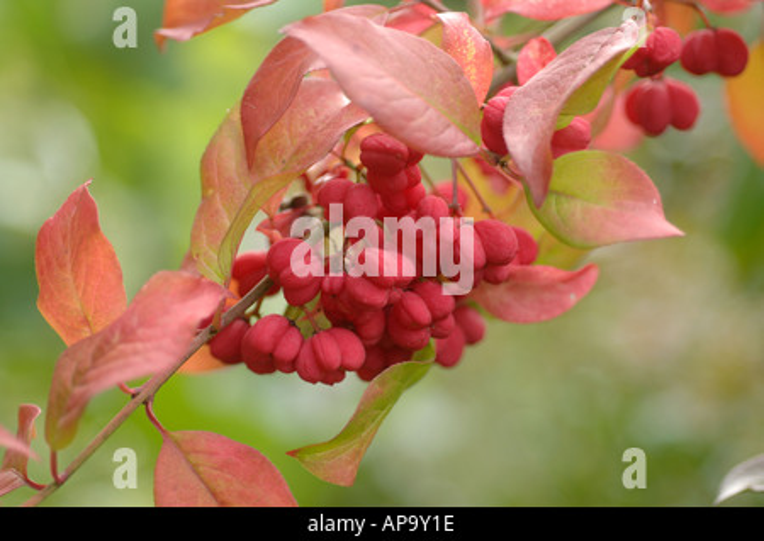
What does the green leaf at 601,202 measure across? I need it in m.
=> 0.016 m or so.
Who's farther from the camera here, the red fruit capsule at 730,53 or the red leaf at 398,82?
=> It would be the red fruit capsule.
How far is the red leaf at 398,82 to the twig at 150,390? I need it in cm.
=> Roughly 7.4 cm.
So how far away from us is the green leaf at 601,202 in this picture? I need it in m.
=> Depth: 0.227 m.
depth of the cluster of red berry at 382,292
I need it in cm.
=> That's 23.2 cm.
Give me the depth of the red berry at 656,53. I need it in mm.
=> Roughly 251 mm.
